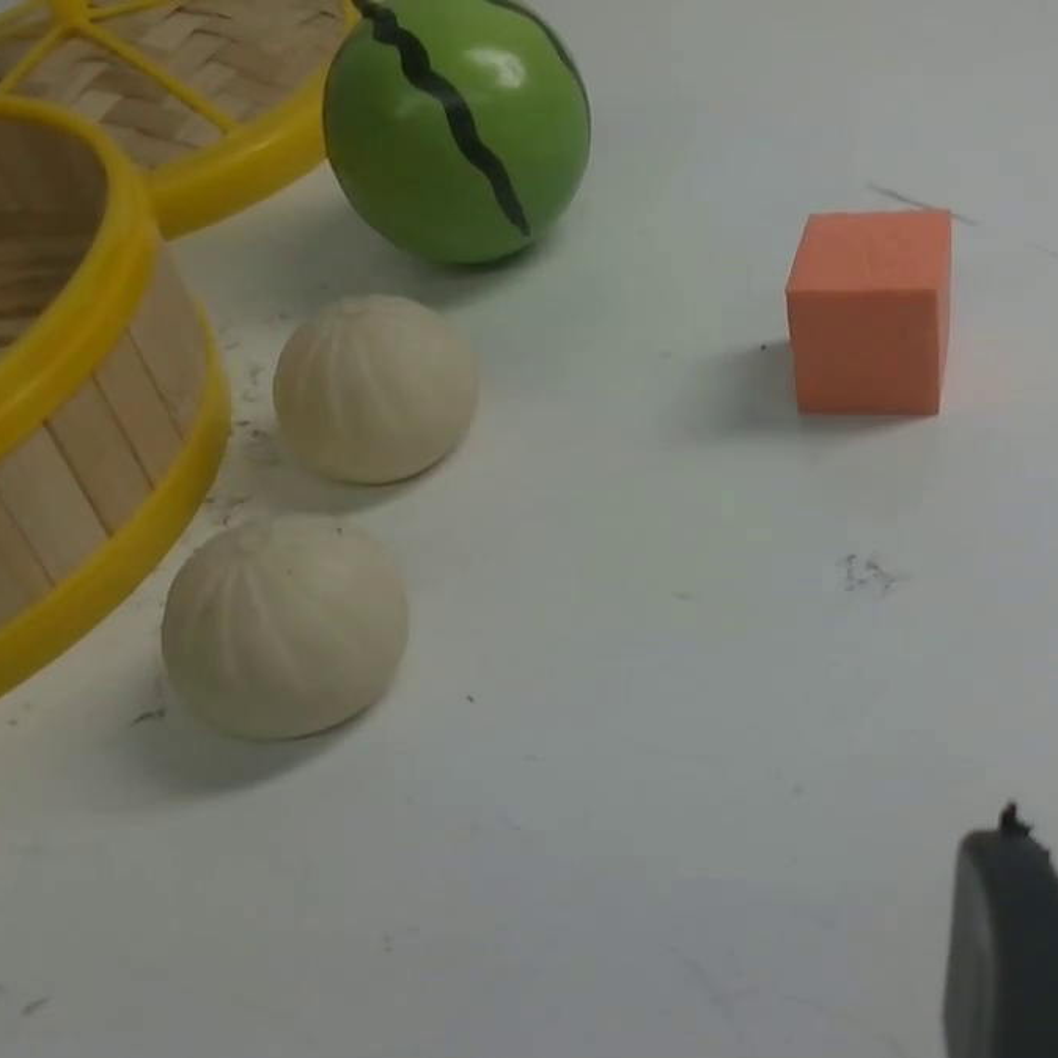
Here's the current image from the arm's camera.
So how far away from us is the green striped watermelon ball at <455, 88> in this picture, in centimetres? 37.7
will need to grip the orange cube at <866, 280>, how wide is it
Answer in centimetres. 3.6
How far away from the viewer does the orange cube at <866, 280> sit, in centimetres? 32.1
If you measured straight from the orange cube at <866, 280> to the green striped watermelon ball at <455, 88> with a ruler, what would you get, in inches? 5.1
